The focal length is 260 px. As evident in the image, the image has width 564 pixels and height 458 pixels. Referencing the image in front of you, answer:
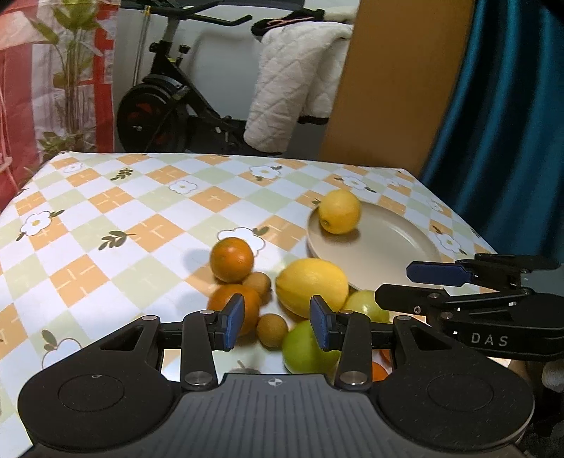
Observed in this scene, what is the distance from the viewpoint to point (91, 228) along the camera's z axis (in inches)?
10.67

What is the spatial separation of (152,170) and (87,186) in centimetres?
11.7

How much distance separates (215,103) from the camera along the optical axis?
49.55 inches

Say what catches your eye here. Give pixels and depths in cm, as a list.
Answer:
- plate (387, 247): 34.1 cm
- green fruit (302, 346): 17.5 cm
- checked tablecloth (141, 225): 29.6 cm
- small brown fruit (270, 330): 19.9 cm
- quilted white cover (293, 88): 73.2 cm

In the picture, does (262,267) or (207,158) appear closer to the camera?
(262,267)

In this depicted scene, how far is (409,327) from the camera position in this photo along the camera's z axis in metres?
0.086

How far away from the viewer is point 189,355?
69 mm

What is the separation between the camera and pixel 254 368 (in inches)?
7.55

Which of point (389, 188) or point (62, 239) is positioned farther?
point (389, 188)

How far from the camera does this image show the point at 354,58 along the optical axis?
548 millimetres

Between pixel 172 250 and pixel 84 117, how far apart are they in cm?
87.5

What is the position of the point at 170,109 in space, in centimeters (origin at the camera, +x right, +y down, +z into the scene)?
(-47.3, -58.2, 101.5)

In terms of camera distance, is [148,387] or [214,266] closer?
[148,387]

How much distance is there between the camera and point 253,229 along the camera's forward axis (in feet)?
1.085

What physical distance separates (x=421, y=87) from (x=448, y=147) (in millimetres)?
182

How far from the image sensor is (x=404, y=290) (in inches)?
6.11

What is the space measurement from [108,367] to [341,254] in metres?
0.290

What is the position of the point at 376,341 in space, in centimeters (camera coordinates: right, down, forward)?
(4.0, 4.1, 9.4)
